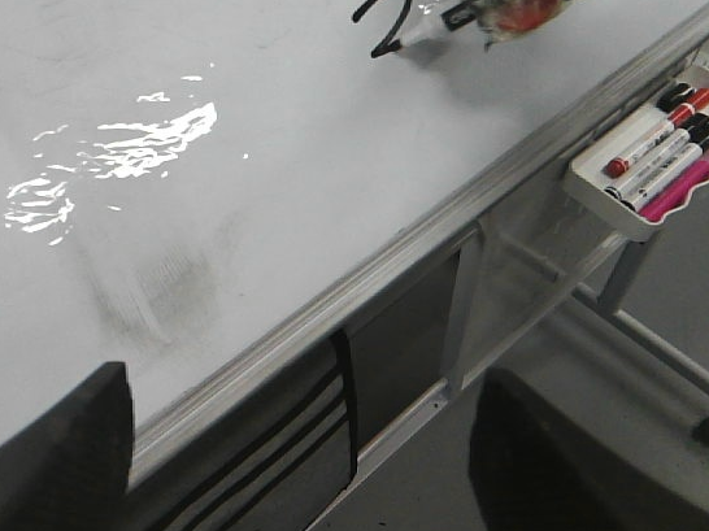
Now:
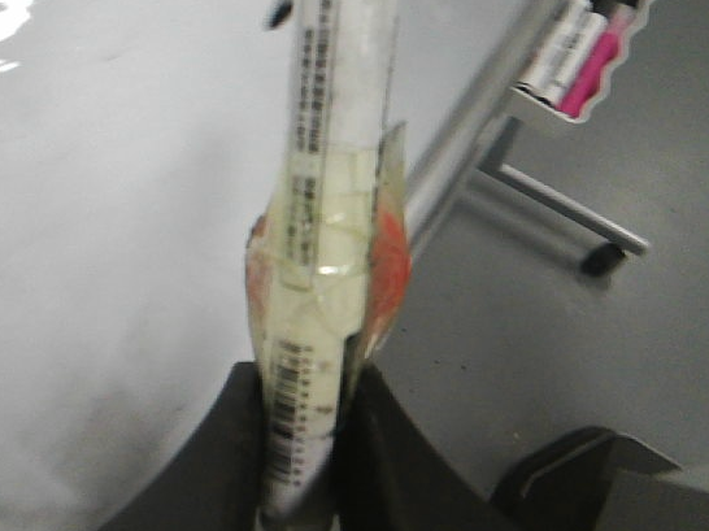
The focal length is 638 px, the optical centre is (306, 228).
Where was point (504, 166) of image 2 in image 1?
[619, 311]
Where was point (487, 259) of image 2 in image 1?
[589, 401]
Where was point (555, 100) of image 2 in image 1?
[638, 206]
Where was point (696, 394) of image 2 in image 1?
out of view
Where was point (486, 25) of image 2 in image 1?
[551, 99]
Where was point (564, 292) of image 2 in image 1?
[670, 455]
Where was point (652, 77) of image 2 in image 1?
out of view
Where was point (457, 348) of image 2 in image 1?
hidden
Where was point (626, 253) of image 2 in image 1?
out of view
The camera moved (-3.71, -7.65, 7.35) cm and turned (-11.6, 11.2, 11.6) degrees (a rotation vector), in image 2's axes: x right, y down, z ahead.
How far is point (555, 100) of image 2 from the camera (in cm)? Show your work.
Match in image 1: (638, 206)
Lens distortion: small
Without the rotation = (638, 206) rotated by (11.6, -11.2, -11.6) degrees = (479, 29)
Disparity in x = 479 - 555 = -76 px
Pixels from centre = 479 - 306 = 173 px
Depth = (focal length × move right - pixels from centre × move ahead) / disparity = (638 × (-3.71) - 173 × 7.35) / (-76) = (-2366.98 - 1271.55) / (-76) = -3638.53 / (-76) = 47.9 cm
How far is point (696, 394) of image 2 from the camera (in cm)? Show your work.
Match in image 1: out of view, so can't triangulate
Estimated depth ≈ 107.3 cm
